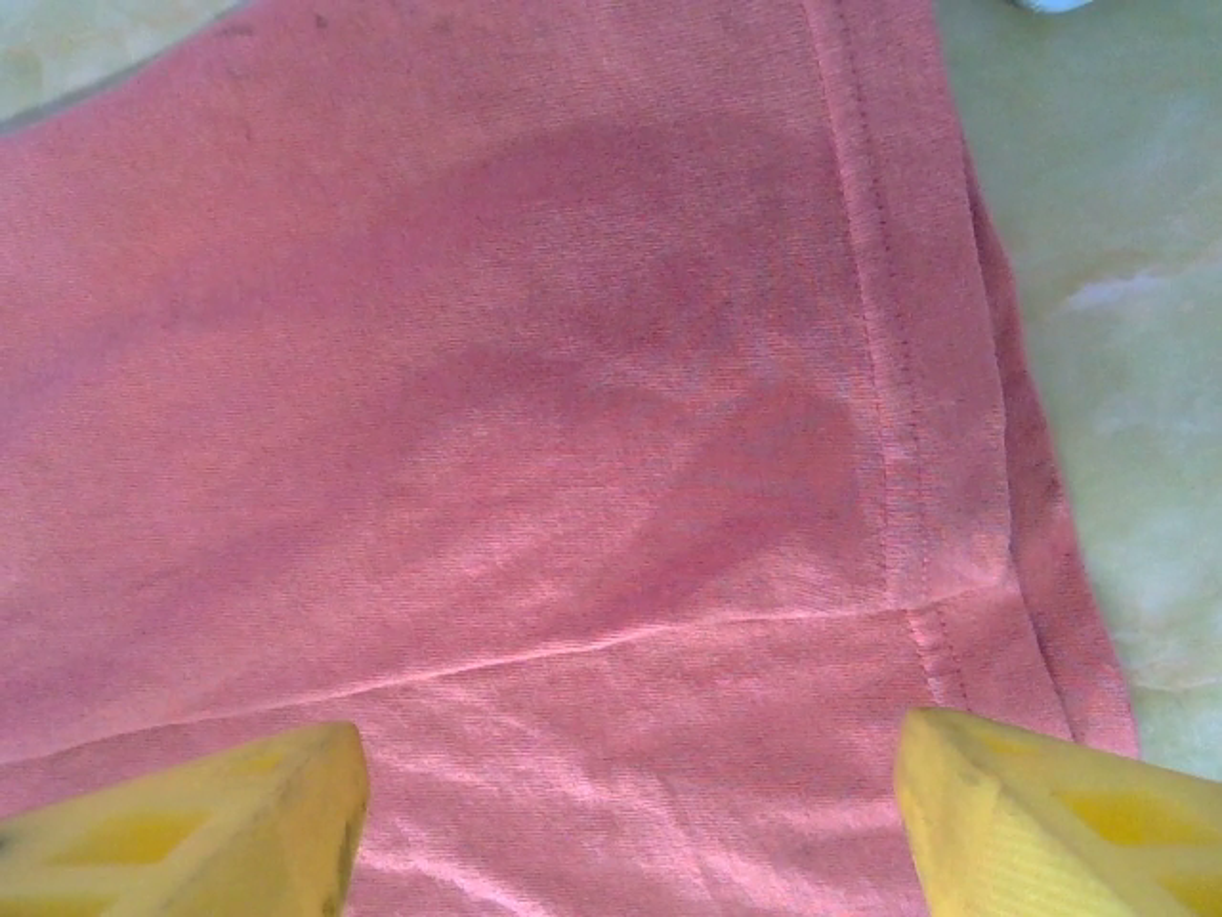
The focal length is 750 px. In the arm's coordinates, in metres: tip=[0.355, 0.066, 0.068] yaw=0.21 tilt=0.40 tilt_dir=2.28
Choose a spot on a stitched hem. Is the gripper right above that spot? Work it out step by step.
Stitched hem: at (898, 440)
Going straight down, the gripper lands at: (684, 619)
Error right in the picture ≈ 0.040 m
Error up in the picture ≈ 0.034 m
Picture right, in the arm's axes = (cos(yaw), sin(yaw)) = (cos(0.21), sin(0.21)) = (0.978, 0.208)
Picture up, in the arm's axes = (-sin(yaw), cos(yaw)) = (-0.208, 0.978)
Move = error right * picture right + error up * picture up = 0.040 * (0.978, 0.208) + 0.034 * (-0.208, 0.978) = (0.032, 0.042) m
New position = tip + move = (0.355, 0.066) + (0.032, 0.042) = (0.387, 0.108) m
Length of the move = sqrt(0.032^2 + 0.042^2) = 0.053 m
Lined up (within 0.02 m)? 0.053 >= 0.02, so no
